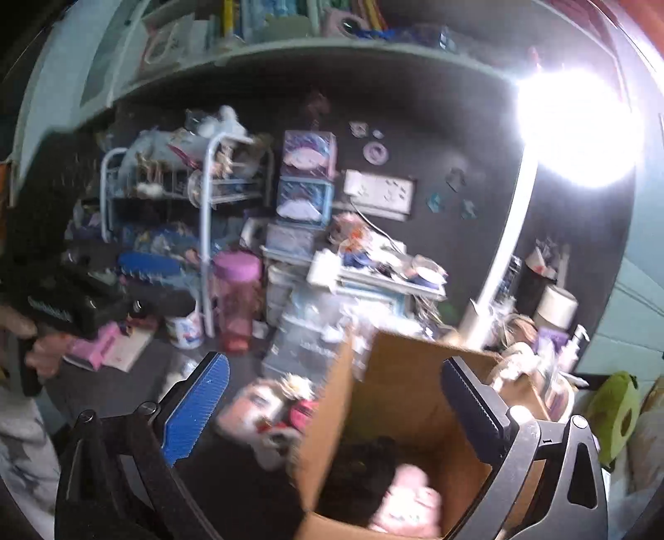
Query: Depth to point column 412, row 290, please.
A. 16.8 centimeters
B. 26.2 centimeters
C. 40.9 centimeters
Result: C.
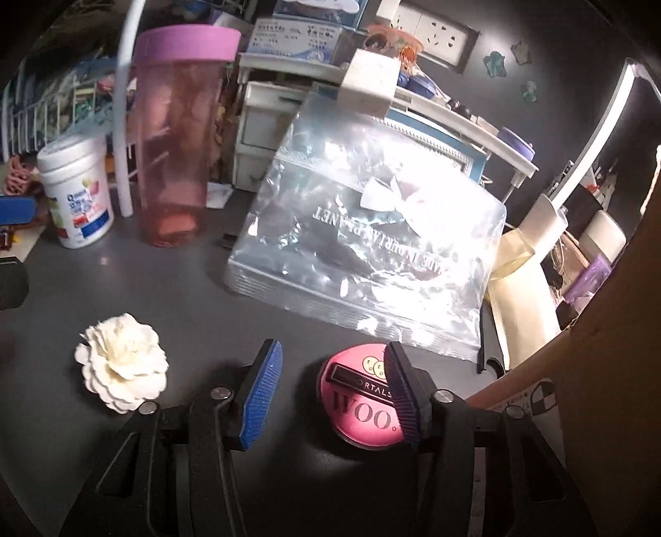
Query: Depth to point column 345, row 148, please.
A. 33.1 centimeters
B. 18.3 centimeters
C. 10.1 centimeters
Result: B.
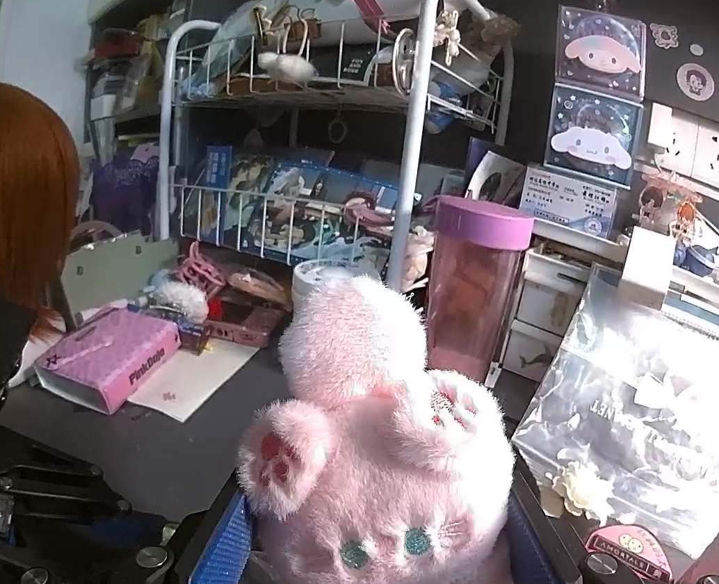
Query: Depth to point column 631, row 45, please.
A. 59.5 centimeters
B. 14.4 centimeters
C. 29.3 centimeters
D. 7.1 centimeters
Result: C.
